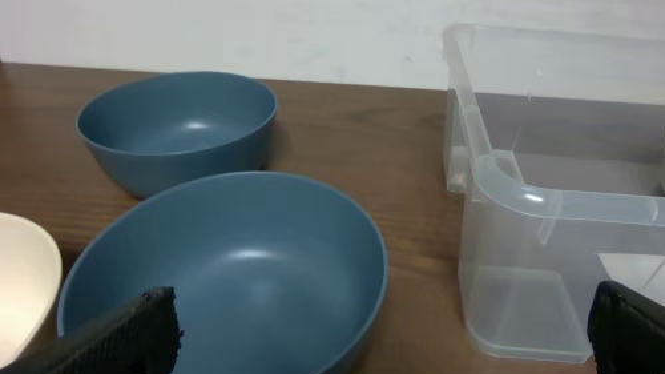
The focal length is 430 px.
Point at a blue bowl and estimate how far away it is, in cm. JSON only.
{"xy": [176, 128], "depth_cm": 46.1}
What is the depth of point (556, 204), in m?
0.186
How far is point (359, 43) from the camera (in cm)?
58.3
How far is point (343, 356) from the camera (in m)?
0.192
